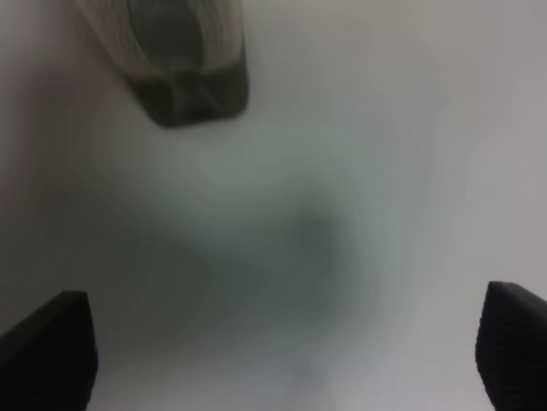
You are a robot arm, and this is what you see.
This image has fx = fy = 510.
Q1. What's the depth of pixel (69, 131) in this frame? Use millimetres. Number only.
A1. 170

Q2. Please report the distance between the lens and pixel (245, 328). Use millimetres. Number only.
A2. 162

Q3. Could you check if pixel (61, 200) is closer to the camera than 70 millimetres? Reply YES or NO.
A3. NO.

Q4. Estimate the distance between the camera and pixel (490, 147). Use millimetres. Number only.
A4. 171

Q5. Pixel (105, 200) — depth? Use millimetres. Number only.
A5. 167

Q6. How far from the camera would you say pixel (113, 247) is? Use millimetres. Number only.
A6. 164

